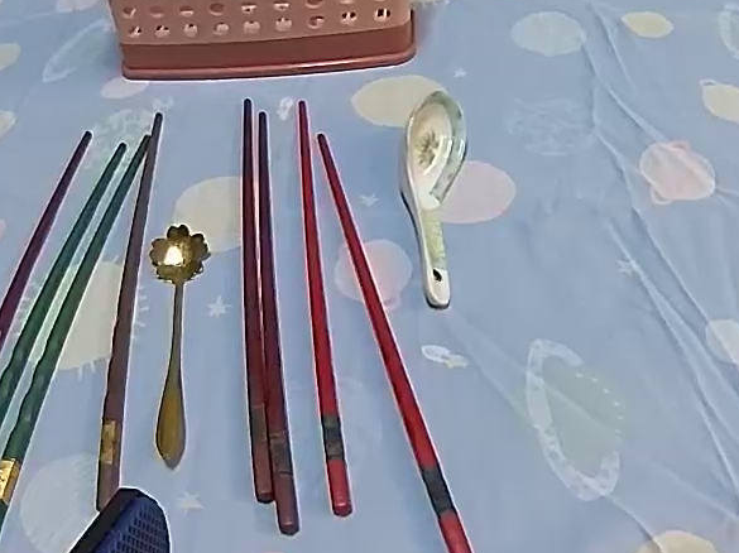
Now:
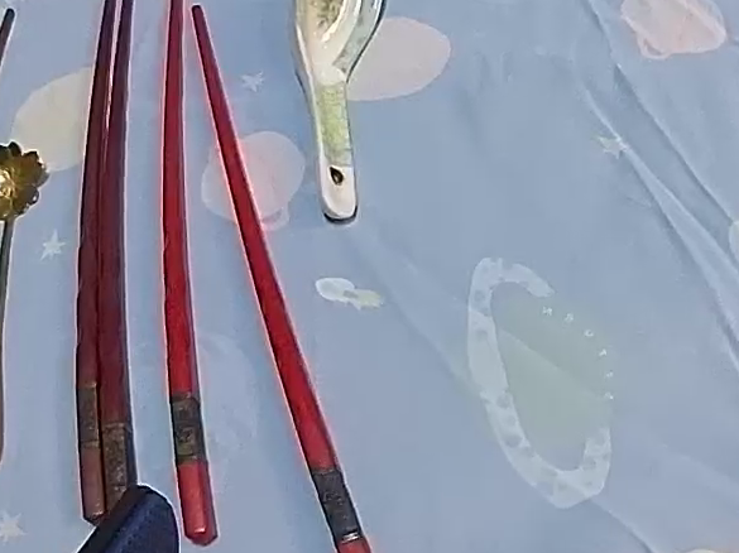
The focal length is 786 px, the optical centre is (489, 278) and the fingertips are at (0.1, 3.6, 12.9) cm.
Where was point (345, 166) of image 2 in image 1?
[442, 269]
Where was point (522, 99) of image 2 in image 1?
[564, 229]
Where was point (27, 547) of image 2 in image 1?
[205, 515]
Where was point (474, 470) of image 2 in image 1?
[528, 473]
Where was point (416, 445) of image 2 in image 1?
[490, 456]
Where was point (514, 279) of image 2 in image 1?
[558, 354]
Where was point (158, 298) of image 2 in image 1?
[308, 350]
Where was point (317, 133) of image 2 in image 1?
[422, 244]
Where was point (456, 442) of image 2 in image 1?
[517, 456]
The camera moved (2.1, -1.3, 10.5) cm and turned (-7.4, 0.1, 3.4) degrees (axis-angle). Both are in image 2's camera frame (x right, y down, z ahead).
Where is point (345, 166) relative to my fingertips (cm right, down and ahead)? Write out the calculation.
Same point in image 1: (442, 269)
Lens distortion: small
Corrected for the turn = (442, 269) rotated by (7.4, -0.1, -3.4) degrees = (437, 170)
Shift in x = 437 - 345 = 92 px
Pixels from centre = 437 - 489 = -52 px
Depth = (focal length * move right - pixels from centre * move ahead) / shift = (786 * 2.1 - (-52) * 10.5) / 92 = (1650.6 - (-546)) / 92 = 2196.6 / 92 = 23.9 cm
Right of the camera ~ -4.5 cm
Down from the camera ~ -3.5 cm
From the fingertips = (right, down, depth) - fingertips = (-4.5, -3.5, 23.9) - (0.1, 3.6, 12.9) = (-4.6, -7.1, 11.0) cm
Between the fingers? no
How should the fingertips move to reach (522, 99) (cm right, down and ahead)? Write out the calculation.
Same point in image 1: (564, 229)
Lens distortion: small
Corrected for the turn = (564, 229) rotated by (7.4, -0.1, -3.4) degrees = (558, 121)
Shift in x = 558 - 522 = 36 px
Pixels from centre = 558 - 489 = 69 px
Depth = (focal length * move right - pixels from centre * move ahead) / shift = (786 * 2.1 - 69 * 10.5) / 36 = (1650.6 - 724.5) / 36 = 926.1 / 36 = 25.7 cm
Right of the camera = (x - centre x) * depth / focal length = (522 - 489) * 25.7 / 786 = 1.1 cm
Down from the camera = (y - centre y) * depth / focal length = (99 - 278) * 25.7 / 786 = -5.9 cm
From the fingertips = (right, down, depth) - fingertips = (1.1, -5.9, 25.7) - (0.1, 3.6, 12.9) = (1.0, -9.5, 12.8) cm
Between the fingers? no
